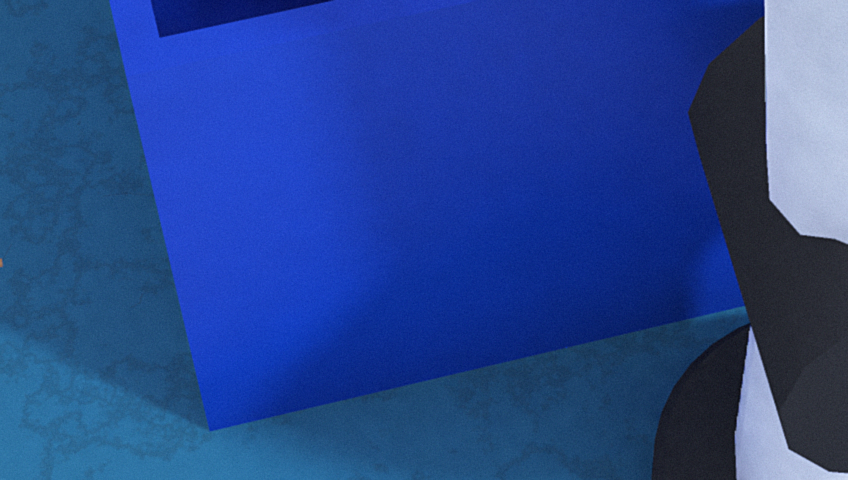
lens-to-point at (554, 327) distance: 88.8 centimetres
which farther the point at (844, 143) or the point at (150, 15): the point at (150, 15)
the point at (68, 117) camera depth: 98.2 centimetres
